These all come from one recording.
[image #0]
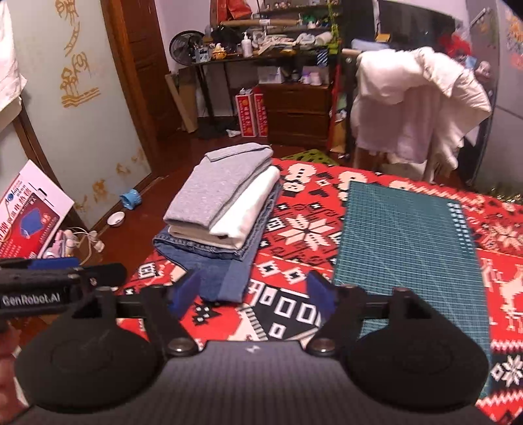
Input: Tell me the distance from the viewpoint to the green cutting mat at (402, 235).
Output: 42.2 cm
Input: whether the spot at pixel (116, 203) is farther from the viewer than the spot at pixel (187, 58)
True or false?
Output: False
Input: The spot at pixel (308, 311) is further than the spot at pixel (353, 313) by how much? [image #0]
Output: 27.8 cm
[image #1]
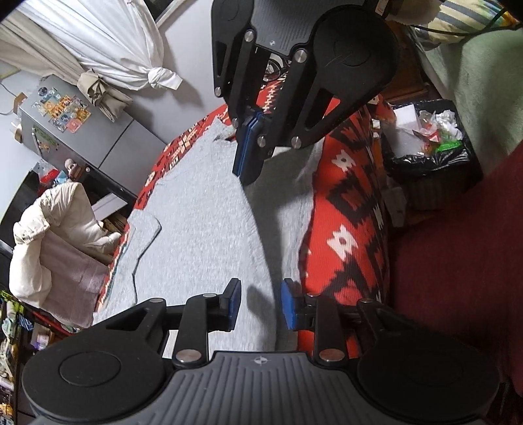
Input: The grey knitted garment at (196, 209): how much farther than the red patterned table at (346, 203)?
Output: 14.1 cm
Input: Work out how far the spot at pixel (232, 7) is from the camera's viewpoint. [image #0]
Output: 135.5 cm
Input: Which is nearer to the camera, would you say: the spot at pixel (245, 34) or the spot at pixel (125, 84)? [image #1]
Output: The spot at pixel (245, 34)
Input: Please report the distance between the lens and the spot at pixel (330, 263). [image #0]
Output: 40.9 cm
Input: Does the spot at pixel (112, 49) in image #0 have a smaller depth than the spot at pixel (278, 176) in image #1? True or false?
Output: False
